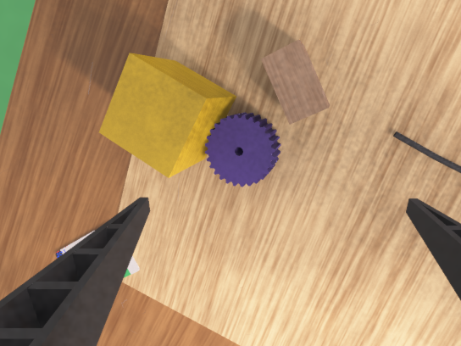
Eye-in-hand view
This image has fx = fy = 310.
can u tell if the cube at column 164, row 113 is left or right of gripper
left
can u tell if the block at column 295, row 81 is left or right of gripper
right
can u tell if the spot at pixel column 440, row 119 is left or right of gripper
right
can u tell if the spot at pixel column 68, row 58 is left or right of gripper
left
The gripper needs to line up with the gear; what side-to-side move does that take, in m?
left by 0.009 m
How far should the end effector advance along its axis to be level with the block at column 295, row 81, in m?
0.107 m
